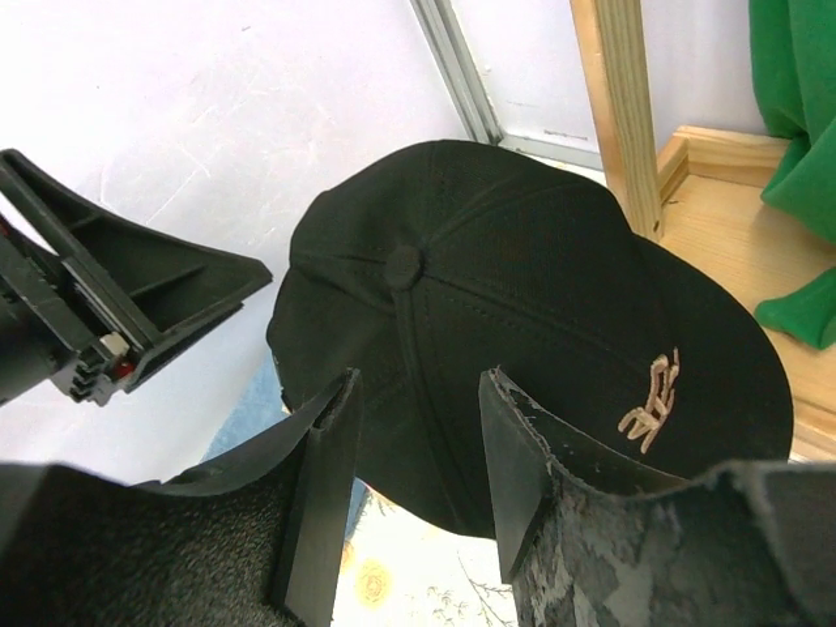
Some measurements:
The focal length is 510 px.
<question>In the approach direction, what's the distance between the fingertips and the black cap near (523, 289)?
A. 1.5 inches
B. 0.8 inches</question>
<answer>A</answer>
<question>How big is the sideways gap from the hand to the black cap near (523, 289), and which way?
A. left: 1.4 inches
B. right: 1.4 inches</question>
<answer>B</answer>
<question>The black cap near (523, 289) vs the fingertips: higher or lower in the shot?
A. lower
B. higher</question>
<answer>B</answer>
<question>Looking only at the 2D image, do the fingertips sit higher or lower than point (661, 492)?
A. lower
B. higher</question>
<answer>B</answer>
